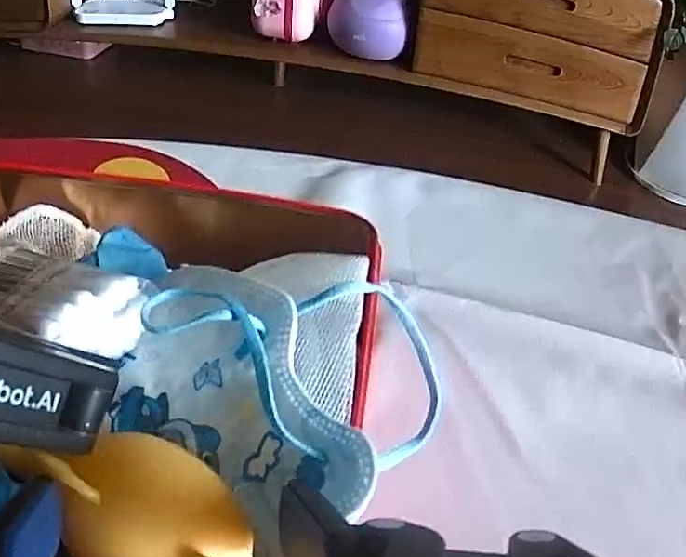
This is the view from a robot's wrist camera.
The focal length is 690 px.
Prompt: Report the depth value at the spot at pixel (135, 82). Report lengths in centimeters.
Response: 159.4 cm

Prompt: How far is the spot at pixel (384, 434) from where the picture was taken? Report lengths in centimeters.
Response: 26.5 cm

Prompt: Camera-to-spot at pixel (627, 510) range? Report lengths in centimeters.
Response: 25.2 cm

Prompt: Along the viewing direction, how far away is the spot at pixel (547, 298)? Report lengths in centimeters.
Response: 34.8 cm

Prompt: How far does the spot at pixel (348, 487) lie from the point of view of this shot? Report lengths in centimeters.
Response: 16.2 cm

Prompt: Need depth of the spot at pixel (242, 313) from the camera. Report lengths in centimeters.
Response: 19.1 cm

